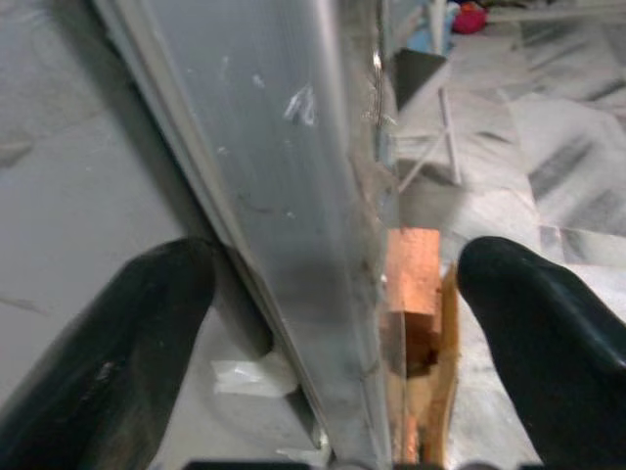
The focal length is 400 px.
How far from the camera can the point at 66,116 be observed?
0.258ft

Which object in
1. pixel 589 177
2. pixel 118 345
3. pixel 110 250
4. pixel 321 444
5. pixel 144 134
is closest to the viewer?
pixel 118 345

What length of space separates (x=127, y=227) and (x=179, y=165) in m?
0.023

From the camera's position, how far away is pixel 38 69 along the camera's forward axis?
73mm

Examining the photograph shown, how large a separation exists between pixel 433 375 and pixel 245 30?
2.753 ft

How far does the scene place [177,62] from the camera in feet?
0.226

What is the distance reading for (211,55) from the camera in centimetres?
6.7

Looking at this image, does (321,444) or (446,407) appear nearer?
(321,444)

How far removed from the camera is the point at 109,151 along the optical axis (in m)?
0.084

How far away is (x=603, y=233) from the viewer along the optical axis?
949 mm

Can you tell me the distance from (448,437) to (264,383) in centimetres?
71.0

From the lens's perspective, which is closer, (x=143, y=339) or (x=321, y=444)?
(x=143, y=339)

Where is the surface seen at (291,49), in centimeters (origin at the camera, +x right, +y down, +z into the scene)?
(-0.4, -3.1, 6.5)

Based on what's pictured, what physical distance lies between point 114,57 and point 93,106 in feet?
0.038

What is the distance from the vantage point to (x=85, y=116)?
0.079 m

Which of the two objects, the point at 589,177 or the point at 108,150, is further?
the point at 589,177

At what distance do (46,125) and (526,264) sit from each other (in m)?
0.101

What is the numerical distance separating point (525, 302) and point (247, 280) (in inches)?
2.81

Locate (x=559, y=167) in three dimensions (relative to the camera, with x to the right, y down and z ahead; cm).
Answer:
(65.1, -18.1, 105.7)

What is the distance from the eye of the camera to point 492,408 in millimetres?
764

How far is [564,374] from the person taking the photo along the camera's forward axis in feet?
0.212

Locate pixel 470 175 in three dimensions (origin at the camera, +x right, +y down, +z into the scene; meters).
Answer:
(0.420, -0.163, 1.078)

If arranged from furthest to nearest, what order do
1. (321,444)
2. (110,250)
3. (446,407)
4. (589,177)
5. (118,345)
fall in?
(589,177) → (446,407) → (321,444) → (110,250) → (118,345)
